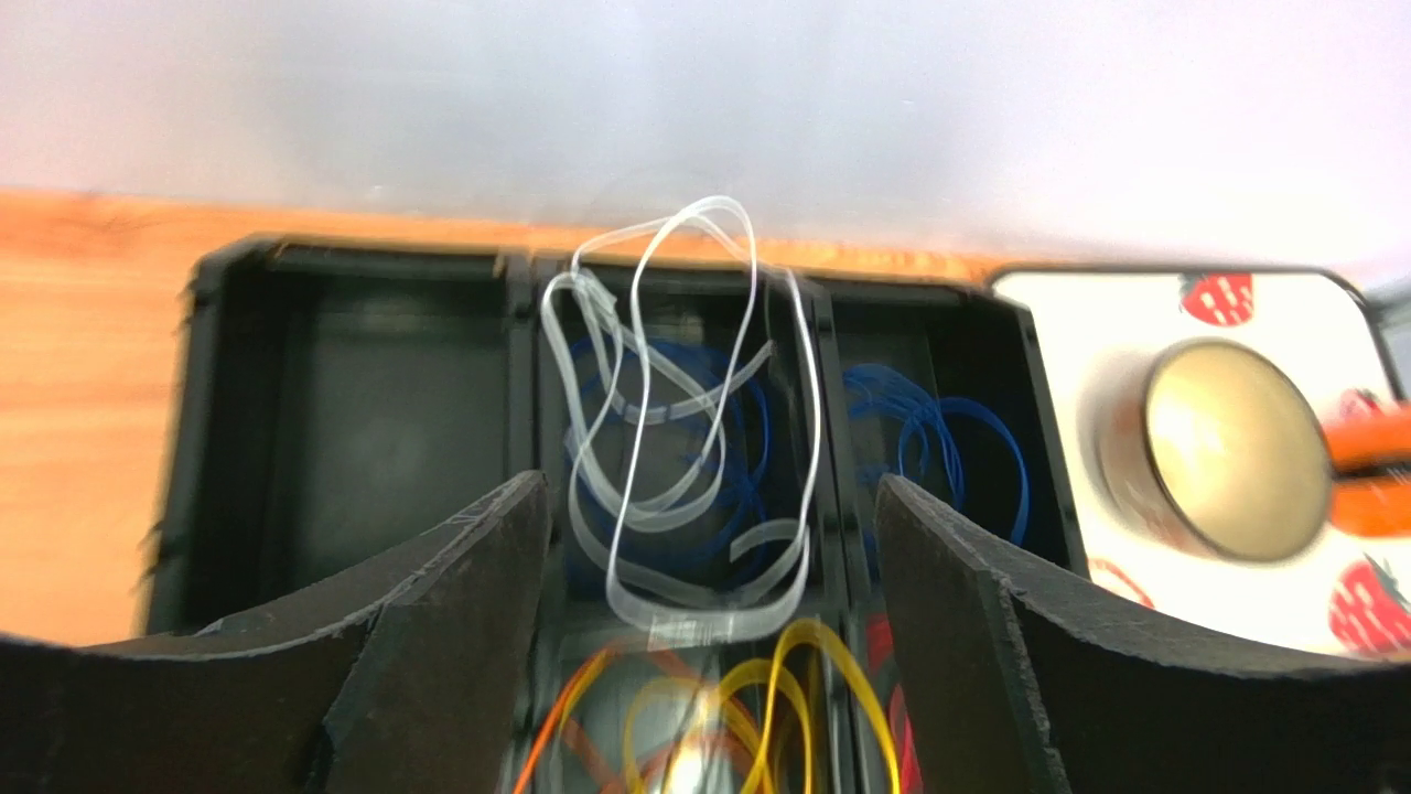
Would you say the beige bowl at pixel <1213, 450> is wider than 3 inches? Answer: yes
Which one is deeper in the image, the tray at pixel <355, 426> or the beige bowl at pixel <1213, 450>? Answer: beige bowl
